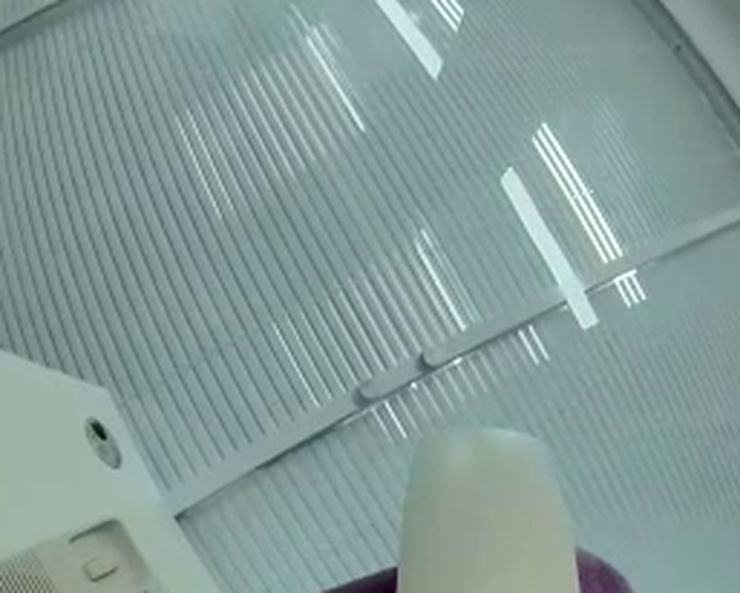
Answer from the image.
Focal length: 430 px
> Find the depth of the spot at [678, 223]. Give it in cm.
approximately 84.6 cm
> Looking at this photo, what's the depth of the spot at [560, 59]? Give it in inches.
approximately 38.5 in
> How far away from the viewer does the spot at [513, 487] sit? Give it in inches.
approximately 3.7 in
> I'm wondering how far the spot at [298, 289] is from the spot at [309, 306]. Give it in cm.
approximately 3.3 cm
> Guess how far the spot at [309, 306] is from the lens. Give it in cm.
approximately 69.2 cm
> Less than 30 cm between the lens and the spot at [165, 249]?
nope
